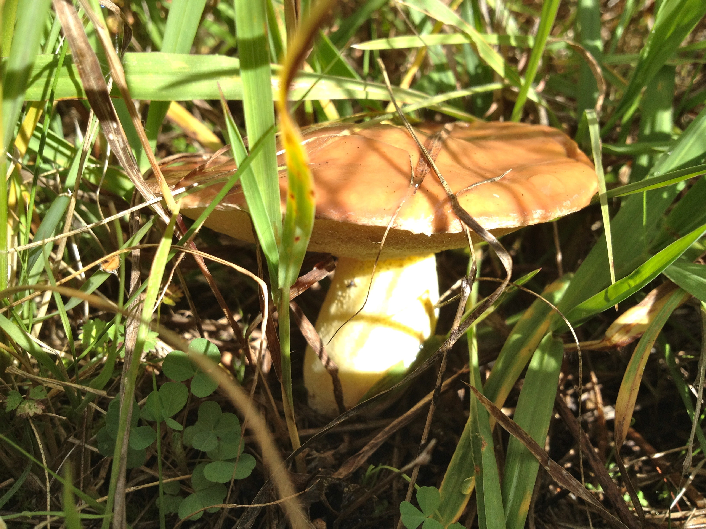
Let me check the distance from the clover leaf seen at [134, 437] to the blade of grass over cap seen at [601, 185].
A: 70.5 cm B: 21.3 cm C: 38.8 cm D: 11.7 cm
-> D
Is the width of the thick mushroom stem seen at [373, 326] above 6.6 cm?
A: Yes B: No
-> B
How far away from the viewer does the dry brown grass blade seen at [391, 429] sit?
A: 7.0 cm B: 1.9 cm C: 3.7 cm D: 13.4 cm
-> D
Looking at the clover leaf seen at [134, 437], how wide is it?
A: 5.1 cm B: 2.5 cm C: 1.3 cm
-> C
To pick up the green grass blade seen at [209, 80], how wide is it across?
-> 1.0 cm
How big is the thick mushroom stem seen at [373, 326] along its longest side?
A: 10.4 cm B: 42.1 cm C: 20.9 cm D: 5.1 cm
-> D
